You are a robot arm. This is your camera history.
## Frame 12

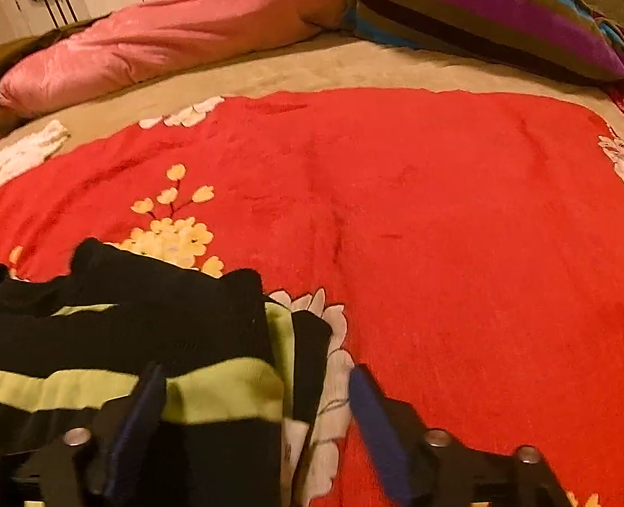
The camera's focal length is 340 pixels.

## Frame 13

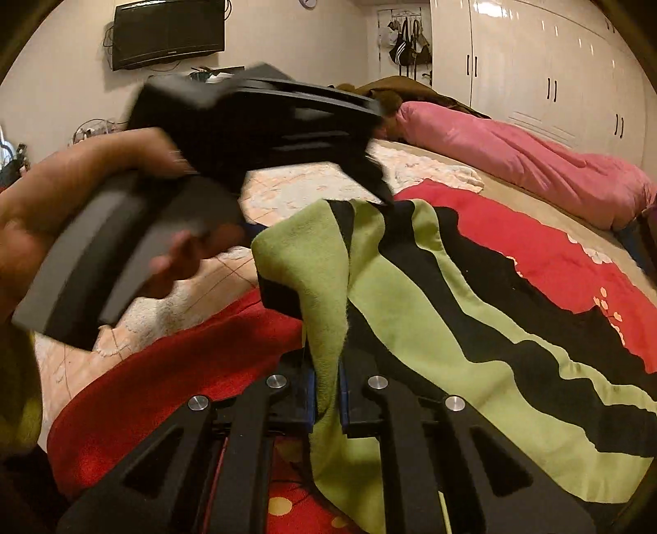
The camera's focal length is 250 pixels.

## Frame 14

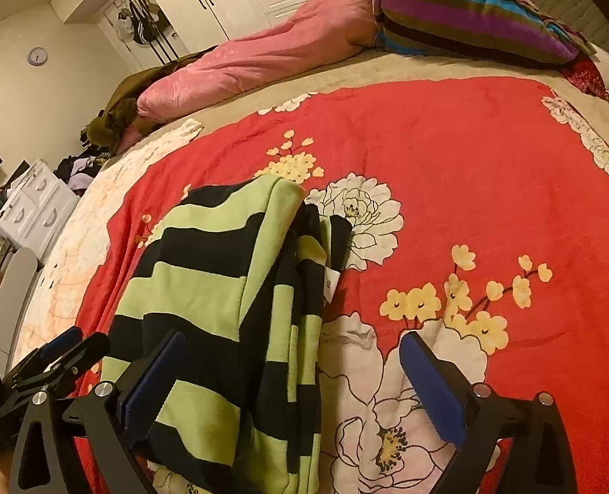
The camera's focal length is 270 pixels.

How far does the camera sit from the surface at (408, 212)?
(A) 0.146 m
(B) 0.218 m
(B) 0.218 m
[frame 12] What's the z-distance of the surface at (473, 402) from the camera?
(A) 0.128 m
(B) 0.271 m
(A) 0.128 m
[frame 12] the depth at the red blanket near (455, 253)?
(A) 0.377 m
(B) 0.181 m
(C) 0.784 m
(B) 0.181 m
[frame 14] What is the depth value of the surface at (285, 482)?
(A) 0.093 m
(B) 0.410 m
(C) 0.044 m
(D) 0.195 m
(A) 0.093 m
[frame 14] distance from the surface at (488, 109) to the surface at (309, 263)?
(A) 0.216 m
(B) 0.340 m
(B) 0.340 m
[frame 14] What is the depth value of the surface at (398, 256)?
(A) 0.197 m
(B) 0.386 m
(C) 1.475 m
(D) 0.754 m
(A) 0.197 m
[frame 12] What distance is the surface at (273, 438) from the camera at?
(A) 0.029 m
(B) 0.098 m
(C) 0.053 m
(B) 0.098 m
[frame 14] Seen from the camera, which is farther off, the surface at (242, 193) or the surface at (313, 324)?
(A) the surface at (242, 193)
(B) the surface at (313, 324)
(A) the surface at (242, 193)
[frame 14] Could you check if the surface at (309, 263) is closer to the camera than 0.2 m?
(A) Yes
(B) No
(A) Yes
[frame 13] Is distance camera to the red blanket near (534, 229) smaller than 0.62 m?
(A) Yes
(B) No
(A) Yes
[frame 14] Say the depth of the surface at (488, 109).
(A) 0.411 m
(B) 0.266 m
(B) 0.266 m
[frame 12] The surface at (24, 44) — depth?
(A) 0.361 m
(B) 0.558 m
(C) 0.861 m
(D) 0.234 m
(B) 0.558 m
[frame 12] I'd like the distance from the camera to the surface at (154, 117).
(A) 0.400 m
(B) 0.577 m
(A) 0.400 m
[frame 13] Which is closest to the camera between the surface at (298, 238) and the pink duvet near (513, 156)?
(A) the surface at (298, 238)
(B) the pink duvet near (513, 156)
(A) the surface at (298, 238)
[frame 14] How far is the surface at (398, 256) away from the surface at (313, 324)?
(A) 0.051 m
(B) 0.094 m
(B) 0.094 m
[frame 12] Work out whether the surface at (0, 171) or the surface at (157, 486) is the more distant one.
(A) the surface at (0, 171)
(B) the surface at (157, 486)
(A) the surface at (0, 171)
